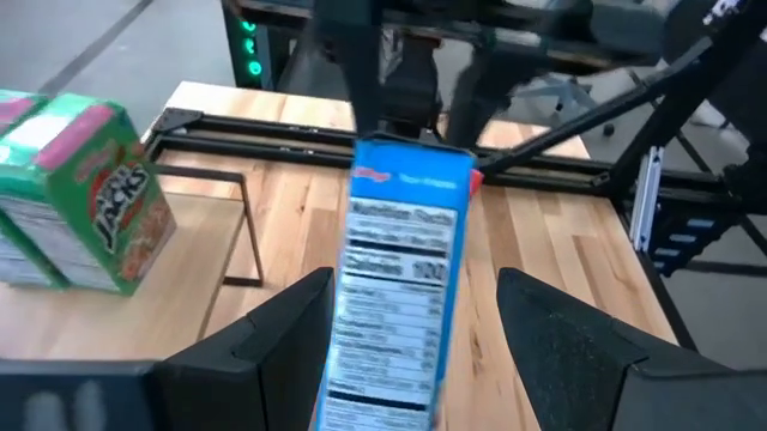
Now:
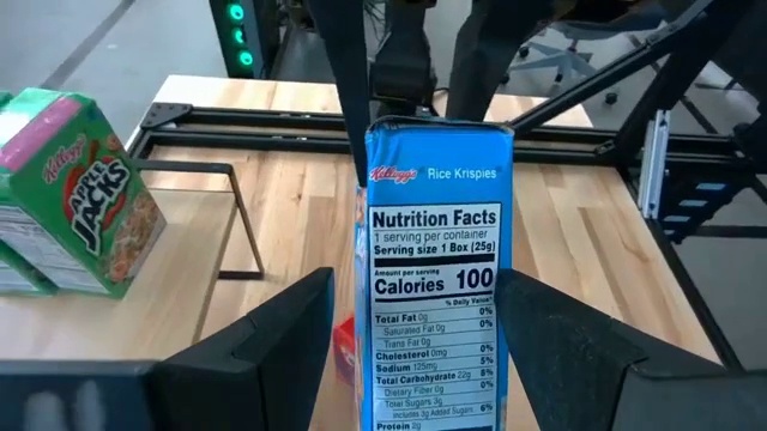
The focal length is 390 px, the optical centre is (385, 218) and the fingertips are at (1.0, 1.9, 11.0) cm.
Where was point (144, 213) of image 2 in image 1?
[157, 216]
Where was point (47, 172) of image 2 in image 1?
[78, 174]
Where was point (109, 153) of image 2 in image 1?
[133, 158]
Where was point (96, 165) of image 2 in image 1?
[121, 169]
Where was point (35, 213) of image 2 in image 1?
[63, 211]
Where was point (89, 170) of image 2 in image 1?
[114, 173]
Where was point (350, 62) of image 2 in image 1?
[363, 84]
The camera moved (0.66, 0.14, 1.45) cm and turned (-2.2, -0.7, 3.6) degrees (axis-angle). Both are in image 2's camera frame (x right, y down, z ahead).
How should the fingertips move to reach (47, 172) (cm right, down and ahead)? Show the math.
Same point in image 1: (78, 174)
Lens distortion: small
Corrected for the turn = (78, 174) rotated by (2.2, 0.7, -3.6) degrees = (82, 178)
Shift in x = 82 - 47 = 35 px
Pixels from centre = 82 - 385 = -303 px
Depth = (focal length * move right - pixels from centre * move ahead) / shift = (390 * 0.66 - (-303) * 1.45) / 35 = (257.4 - (-439.35)) / 35 = 696.75 / 35 = 19.9 cm
Right of the camera ~ -17.6 cm
Down from the camera ~ -2.4 cm
Offset = (right, down, depth) - fingertips = (-17.6, -2.4, 19.9) - (1.0, 1.9, 11.0) = (-18.6, -4.3, 8.9) cm
Between the fingers? no
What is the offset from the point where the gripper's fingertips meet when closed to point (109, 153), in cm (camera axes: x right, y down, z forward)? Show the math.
Same point in image 1: (133, 158)
Lens distortion: small
Corrected for the turn = (133, 158) rotated by (2.2, 0.7, -3.6) degrees = (135, 159)
Shift in x = 135 - 109 = 26 px
Pixels from centre = 135 - 385 = -250 px
Depth = (focal length * move right - pixels from centre * move ahead) / shift = (390 * 0.66 - (-250) * 1.45) / 26 = (257.4 - (-362.5)) / 26 = 619.9 / 26 = 23.8 cm
Right of the camera ~ -17.1 cm
Down from the camera ~ -4.0 cm
Offset = (right, down, depth) - fingertips = (-17.1, -4.0, 23.8) - (1.0, 1.9, 11.0) = (-18.1, -5.9, 12.8) cm
Between the fingers? no
